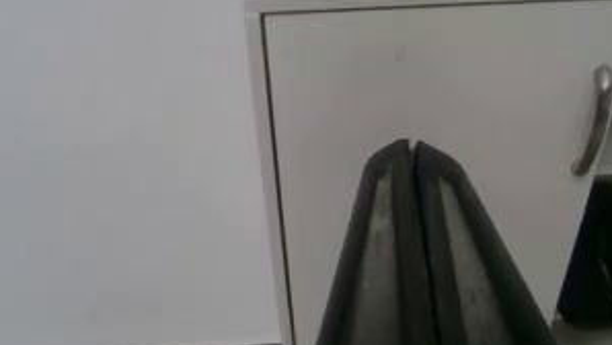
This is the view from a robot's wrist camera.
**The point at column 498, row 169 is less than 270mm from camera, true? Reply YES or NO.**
NO

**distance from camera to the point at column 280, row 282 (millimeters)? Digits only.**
552

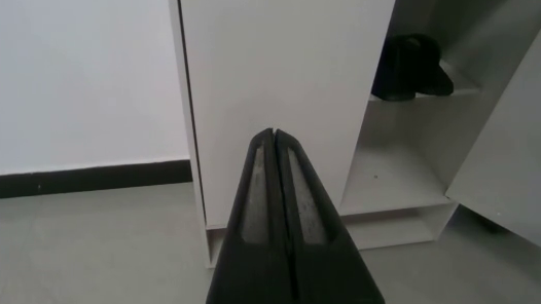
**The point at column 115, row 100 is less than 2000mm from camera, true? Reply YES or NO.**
YES

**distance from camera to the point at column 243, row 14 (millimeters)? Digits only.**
375

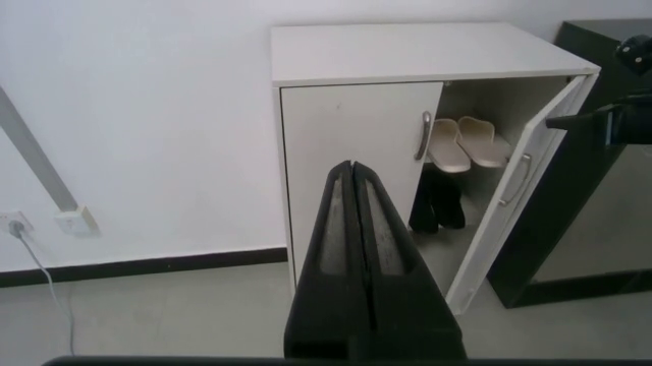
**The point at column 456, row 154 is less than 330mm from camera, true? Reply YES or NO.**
NO

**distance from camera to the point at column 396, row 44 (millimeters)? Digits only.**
612

